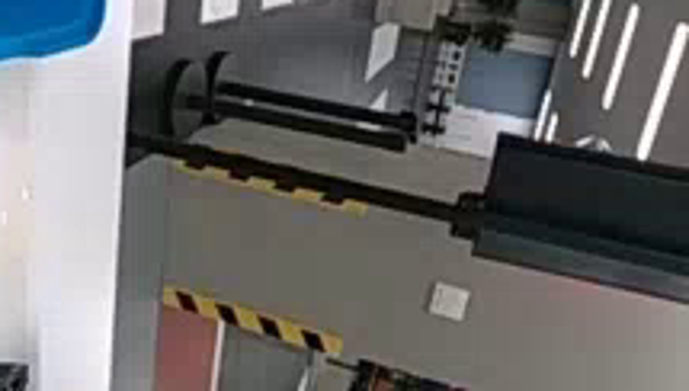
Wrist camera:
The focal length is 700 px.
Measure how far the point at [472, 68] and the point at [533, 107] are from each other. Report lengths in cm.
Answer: 115.9 centimeters
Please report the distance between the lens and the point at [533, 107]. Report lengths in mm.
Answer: 11538 millimeters
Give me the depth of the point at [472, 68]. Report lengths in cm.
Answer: 1160.8 centimeters
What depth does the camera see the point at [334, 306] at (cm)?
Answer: 275.1 centimeters
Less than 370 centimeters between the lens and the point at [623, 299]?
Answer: yes
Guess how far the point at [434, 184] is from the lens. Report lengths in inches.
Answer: 109.5 inches
